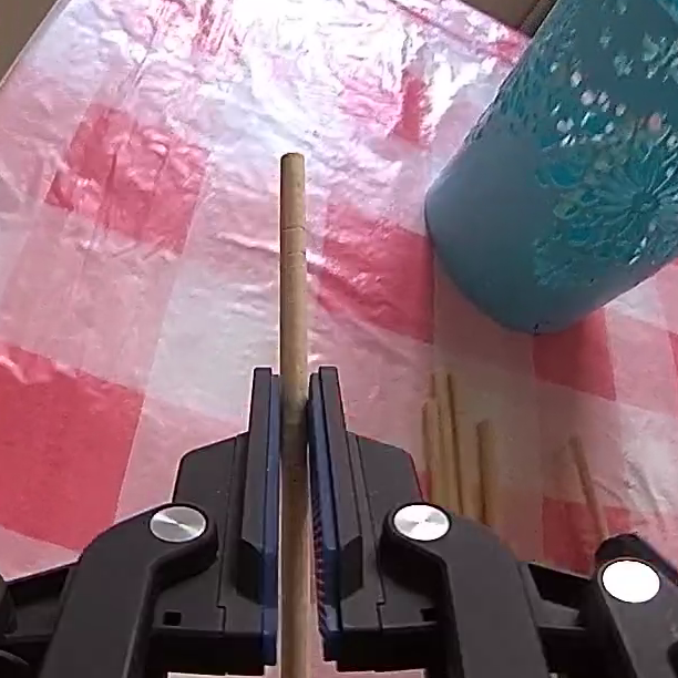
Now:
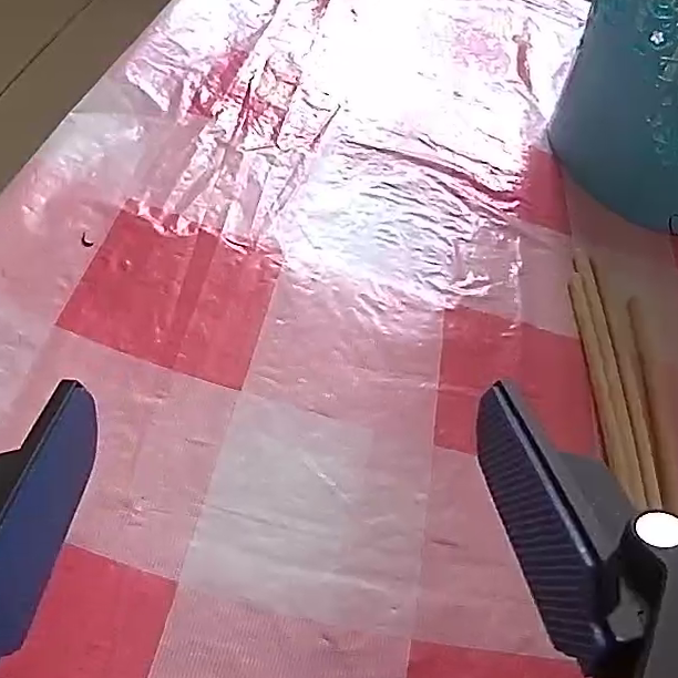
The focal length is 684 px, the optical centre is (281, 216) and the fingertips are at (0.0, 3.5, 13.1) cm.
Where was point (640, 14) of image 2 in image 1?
[549, 146]
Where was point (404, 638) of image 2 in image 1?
out of view
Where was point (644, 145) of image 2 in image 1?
[525, 265]
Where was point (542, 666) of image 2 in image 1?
out of view
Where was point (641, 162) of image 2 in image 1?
[519, 278]
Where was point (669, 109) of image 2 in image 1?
[558, 243]
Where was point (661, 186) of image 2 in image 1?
[535, 299]
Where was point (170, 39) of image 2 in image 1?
[31, 96]
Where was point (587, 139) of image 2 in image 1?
[468, 239]
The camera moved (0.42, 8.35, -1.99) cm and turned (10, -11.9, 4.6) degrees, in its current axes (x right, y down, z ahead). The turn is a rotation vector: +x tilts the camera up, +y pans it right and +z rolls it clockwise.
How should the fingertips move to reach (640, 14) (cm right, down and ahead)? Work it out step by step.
Same point in image 1: (549, 146)
Lens distortion: too large to triangulate
Estimated depth ≈ 23.6 cm
Right of the camera ≈ 14.3 cm
Down from the camera ≈ -8.0 cm
From the fingertips = (right, down, depth) − fingertips = (14.3, -8.0, 23.6) − (0.0, 3.5, 13.1) = (14.3, -11.5, 10.5) cm
Would closing now pinch that exact spot? no
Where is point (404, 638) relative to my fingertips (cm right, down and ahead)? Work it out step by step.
Same point in image 1: out of view, so can't triangulate
Estimated depth ≈ 13.5 cm
Right of the camera ≈ 2.9 cm
Down from the camera ≈ 9.8 cm
From the fingertips = (right, down, depth) − fingertips = (2.9, 9.8, 13.5) − (0.0, 3.5, 13.1) = (2.9, 6.3, 0.4) cm
Would closing now pinch that exact spot? no
